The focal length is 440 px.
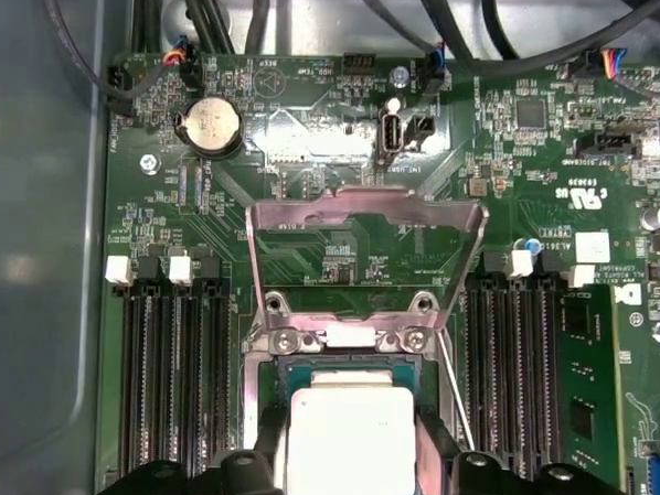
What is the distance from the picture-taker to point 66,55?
140 mm

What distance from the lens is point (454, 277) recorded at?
16.3 cm

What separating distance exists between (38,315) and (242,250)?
6.7 cm

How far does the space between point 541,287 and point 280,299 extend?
9.4 cm

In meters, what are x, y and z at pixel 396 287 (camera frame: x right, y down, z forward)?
(0.025, 0.015, 0.164)

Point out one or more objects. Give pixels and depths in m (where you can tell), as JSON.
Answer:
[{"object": "cpu cover", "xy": [365, 202]}, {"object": "coin battery", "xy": [212, 127], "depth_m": 0.159}]

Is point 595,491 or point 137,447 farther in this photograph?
point 137,447

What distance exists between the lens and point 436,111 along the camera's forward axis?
171 mm

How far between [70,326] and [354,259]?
0.10 meters

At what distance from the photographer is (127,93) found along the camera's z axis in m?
0.15

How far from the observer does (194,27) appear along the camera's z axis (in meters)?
0.18

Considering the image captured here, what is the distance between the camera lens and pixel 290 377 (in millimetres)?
153

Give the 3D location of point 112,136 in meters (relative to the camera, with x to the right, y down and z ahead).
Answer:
(-0.082, -0.042, 0.163)

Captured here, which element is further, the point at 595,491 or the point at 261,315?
the point at 261,315

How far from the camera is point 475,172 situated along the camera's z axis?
0.17 meters

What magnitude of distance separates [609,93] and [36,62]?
8.01 inches

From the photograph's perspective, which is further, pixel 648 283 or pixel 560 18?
pixel 560 18

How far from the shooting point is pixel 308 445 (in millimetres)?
150
